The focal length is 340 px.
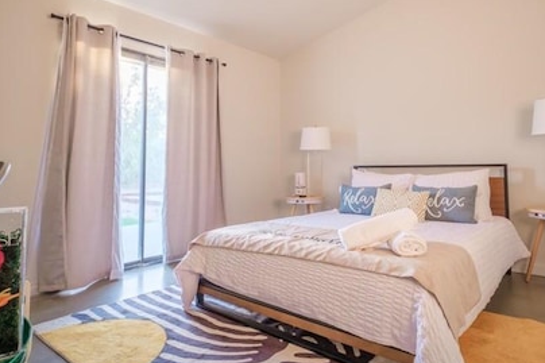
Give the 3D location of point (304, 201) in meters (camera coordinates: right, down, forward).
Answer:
(0.41, 0.22, 4.09)

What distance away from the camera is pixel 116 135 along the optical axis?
339 cm

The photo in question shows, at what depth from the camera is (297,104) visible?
479 cm

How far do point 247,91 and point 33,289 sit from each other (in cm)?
301

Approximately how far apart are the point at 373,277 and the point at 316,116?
10.6 ft

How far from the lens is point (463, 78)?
3287mm

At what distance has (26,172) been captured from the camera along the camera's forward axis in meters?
2.98

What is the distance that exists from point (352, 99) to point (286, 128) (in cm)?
114

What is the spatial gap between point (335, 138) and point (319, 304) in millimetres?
2882

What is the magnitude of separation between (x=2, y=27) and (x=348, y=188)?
3.18 meters

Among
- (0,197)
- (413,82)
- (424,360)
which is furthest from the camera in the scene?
(413,82)

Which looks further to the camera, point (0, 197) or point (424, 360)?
point (0, 197)

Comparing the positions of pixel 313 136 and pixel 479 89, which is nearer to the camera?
pixel 479 89

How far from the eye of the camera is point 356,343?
67.8 inches

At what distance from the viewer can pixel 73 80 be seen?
3.10 metres

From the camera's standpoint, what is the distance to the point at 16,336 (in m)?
0.83

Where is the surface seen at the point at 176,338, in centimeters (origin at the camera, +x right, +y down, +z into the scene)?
(-55, 92, 223)

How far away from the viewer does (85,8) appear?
3.18 metres

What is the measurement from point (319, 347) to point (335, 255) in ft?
1.81

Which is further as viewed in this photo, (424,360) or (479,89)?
(479,89)

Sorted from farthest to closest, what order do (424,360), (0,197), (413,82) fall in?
1. (413,82)
2. (0,197)
3. (424,360)

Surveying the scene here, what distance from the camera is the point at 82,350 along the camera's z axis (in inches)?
84.7

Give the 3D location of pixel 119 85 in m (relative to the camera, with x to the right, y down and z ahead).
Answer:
(-1.42, -0.93, 3.38)
